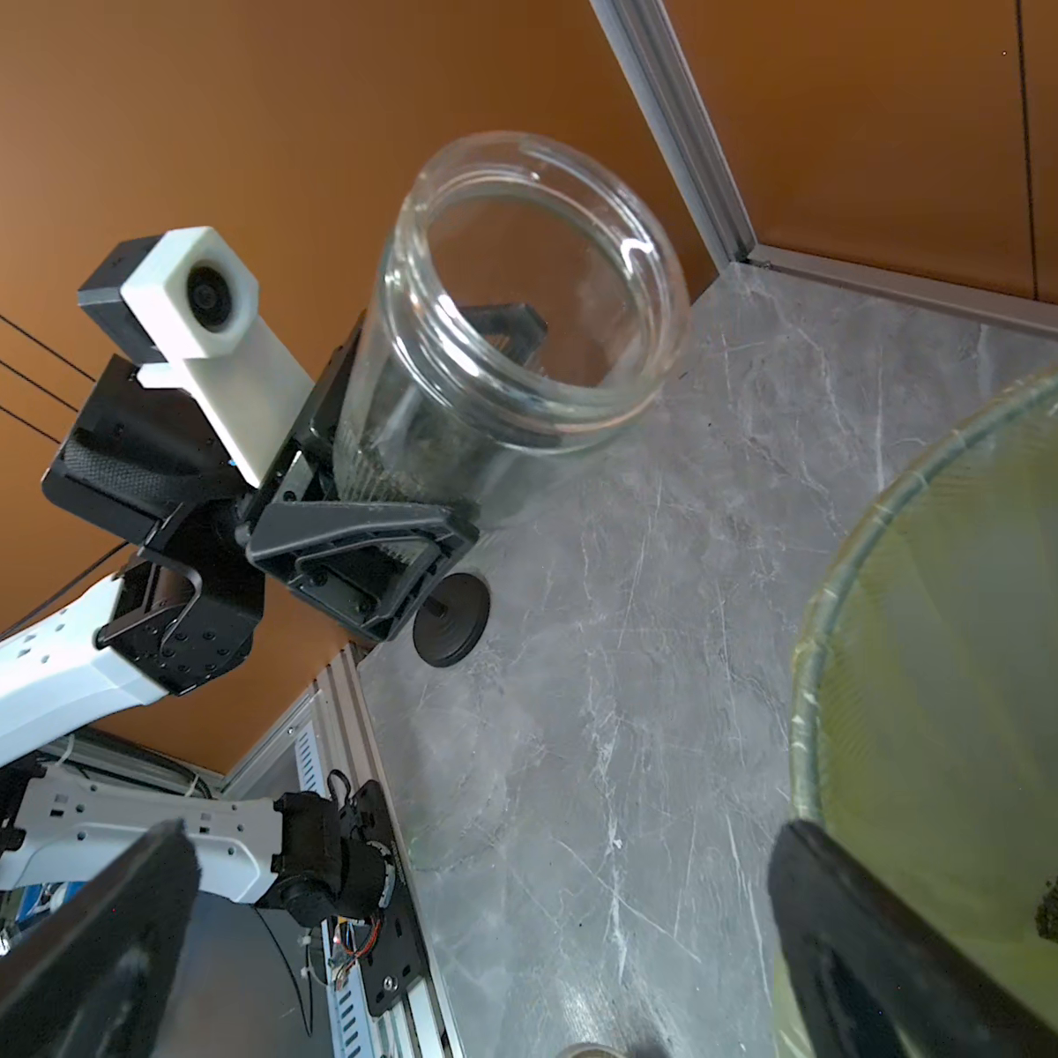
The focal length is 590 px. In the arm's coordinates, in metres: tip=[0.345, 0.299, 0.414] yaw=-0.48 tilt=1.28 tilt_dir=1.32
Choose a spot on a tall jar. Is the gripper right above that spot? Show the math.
Tall jar: at (495, 424)
Spot straight below the gripper: (916, 1033)
Gap right in the picture: about 0.011 m, ignoring height (the point only appears left of the landing spot because of the viewpoint)
Gap up in the picture: about 0.083 m
Picture right, in the arm's axes = (cos(yaw), sin(yaw)) = (cos(-0.48), sin(-0.48)) = (0.887, -0.462)
Picture up, in the arm's axes = (-sin(yaw), cos(yaw)) = (0.462, 0.887)
Move = gap right * picture right + gap up * picture up = 0.011 * (0.887, -0.462) + 0.083 * (0.462, 0.887) = (0.048, 0.069) m
New position = tip + move = (0.345, 0.299) + (0.048, 0.069) = (0.393, 0.368) m
Length of the move = sqrt(0.048^2 + 0.069^2) = 0.084 m
Lined up (within 0.02 m)? 0.084 >= 0.02, so no
